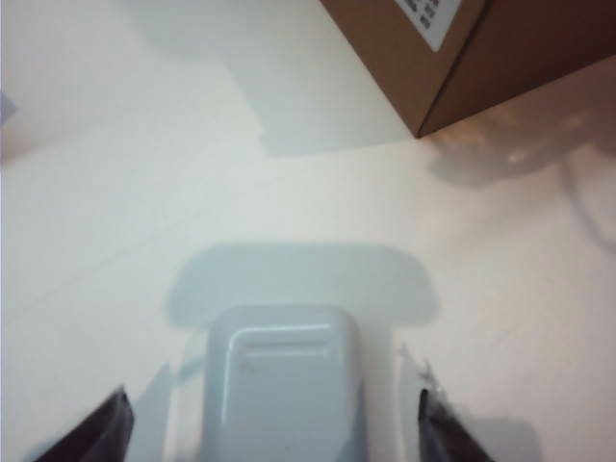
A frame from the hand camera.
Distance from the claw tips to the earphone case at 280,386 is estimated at 0.7 in.
